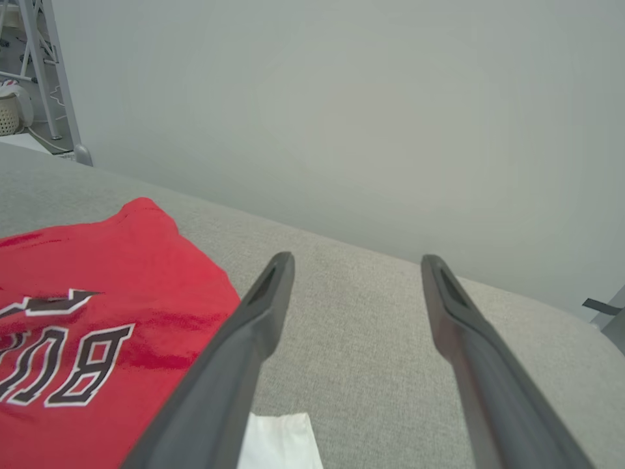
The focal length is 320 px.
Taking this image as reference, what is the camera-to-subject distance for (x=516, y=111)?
0.41 metres

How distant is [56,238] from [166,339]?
0.537ft

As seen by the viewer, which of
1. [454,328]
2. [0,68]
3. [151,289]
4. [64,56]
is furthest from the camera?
[0,68]

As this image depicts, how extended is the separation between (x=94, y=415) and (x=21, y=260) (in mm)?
167

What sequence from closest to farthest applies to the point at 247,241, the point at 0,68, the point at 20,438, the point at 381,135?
the point at 20,438, the point at 247,241, the point at 381,135, the point at 0,68

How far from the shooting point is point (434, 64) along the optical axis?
419mm

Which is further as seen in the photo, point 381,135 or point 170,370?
point 381,135

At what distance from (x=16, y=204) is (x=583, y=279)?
79.5 cm

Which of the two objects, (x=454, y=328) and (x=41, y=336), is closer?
(x=454, y=328)

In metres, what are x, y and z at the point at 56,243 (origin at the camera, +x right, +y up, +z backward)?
(-0.227, -0.008, -0.303)

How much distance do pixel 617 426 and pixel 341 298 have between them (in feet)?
0.91

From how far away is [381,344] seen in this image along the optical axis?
0.28 meters

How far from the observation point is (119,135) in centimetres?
69.4

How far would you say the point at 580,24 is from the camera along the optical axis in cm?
34.1

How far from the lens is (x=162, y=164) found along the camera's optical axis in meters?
0.69

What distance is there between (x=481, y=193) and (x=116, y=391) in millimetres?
506

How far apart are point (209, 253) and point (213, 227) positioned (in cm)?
5.0

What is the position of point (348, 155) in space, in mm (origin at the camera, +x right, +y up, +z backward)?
(61, 132, -531)

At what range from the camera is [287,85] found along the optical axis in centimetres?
50.9

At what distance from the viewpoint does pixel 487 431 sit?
0.187 feet

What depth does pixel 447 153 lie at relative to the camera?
0.47m

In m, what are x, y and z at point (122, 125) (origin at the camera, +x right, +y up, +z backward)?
(-0.381, 0.220, -0.677)

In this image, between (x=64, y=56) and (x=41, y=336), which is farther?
(x=64, y=56)
